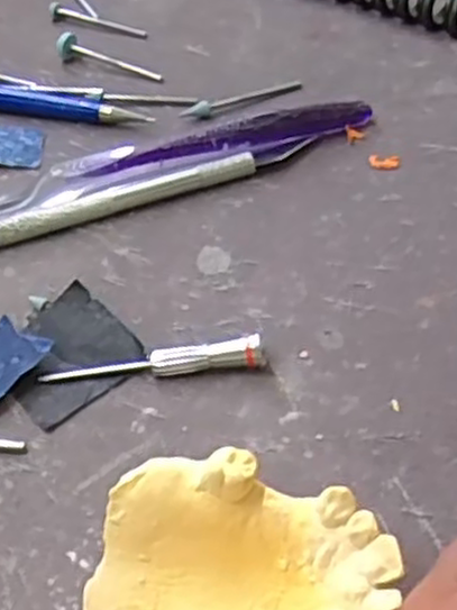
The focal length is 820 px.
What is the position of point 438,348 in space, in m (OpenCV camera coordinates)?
(0.055, 0.011, 0.222)

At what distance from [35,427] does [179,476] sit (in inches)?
1.98

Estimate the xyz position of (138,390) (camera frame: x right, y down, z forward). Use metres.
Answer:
(-0.024, 0.022, 0.216)

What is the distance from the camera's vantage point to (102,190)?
256 millimetres

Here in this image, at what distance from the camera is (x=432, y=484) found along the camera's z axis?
0.199 meters

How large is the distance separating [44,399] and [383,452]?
0.285ft

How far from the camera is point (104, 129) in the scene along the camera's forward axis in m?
0.286

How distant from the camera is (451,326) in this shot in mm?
226

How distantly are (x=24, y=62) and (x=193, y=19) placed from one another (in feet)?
0.237

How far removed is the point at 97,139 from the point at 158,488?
0.147m

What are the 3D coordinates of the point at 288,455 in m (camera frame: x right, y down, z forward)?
(0.014, 0.036, 0.204)

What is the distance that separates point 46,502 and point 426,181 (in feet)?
0.499

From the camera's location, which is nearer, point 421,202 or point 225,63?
point 421,202

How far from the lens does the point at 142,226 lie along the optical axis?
0.256 meters

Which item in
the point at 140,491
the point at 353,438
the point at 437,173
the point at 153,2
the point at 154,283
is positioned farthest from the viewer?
the point at 153,2

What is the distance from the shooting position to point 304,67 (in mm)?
304

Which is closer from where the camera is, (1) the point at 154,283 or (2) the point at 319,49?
(1) the point at 154,283

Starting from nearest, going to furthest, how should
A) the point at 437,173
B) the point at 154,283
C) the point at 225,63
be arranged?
the point at 154,283 → the point at 437,173 → the point at 225,63

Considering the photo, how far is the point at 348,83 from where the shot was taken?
0.300 meters

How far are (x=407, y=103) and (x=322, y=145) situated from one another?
0.128 ft

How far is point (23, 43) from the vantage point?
326 millimetres

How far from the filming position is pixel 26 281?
242 mm

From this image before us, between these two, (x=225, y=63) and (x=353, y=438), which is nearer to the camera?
(x=353, y=438)
